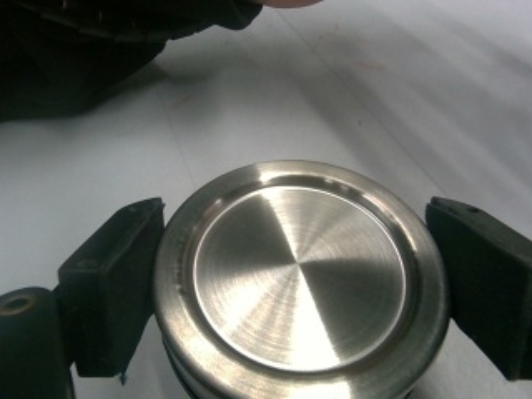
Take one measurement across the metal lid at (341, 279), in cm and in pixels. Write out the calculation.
Real size ≈ 6.1 cm
Edge pixels: (155, 279), (444, 279)
Size in pixels = 444 - 155 = 289 px
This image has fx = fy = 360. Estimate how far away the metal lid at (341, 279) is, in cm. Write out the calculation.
Depth = focal length * real size / size in pixels = 360 * 6.1 / 289 = 7.6 cm
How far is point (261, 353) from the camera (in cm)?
6.8
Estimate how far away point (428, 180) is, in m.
0.150
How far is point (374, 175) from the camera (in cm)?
15.4
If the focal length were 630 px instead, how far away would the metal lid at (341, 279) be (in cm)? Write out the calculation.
Depth = focal length * real size / size in pixels = 630 * 6.1 / 289 = 13.3 cm
